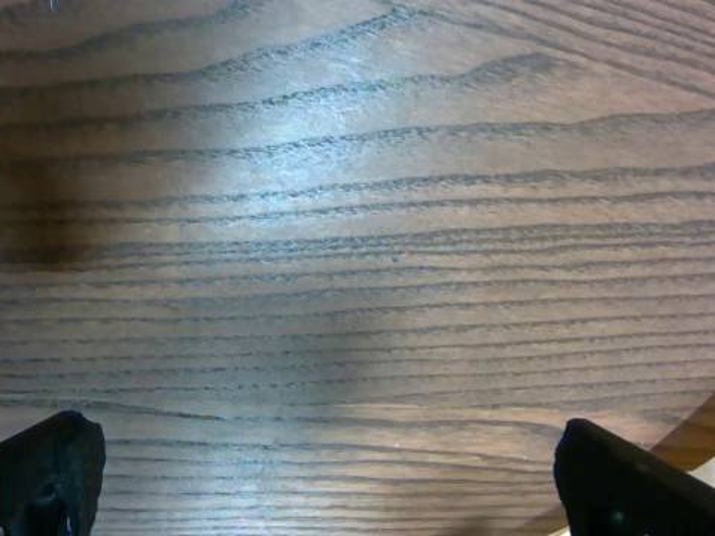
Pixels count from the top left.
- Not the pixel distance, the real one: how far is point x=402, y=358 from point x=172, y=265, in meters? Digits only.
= 0.079
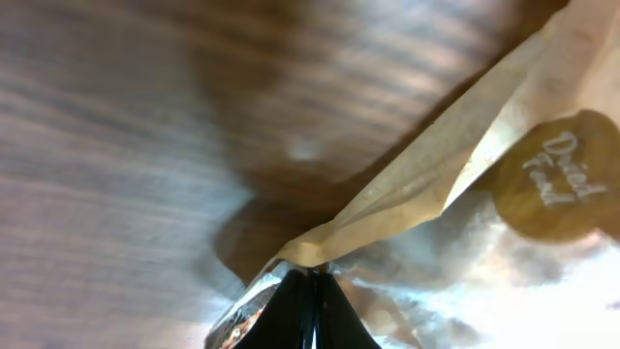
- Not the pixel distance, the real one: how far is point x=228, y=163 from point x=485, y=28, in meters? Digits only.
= 0.066
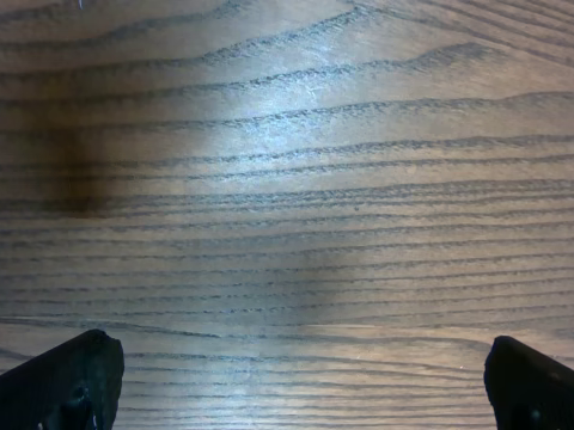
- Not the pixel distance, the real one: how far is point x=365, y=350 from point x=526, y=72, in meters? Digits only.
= 0.134
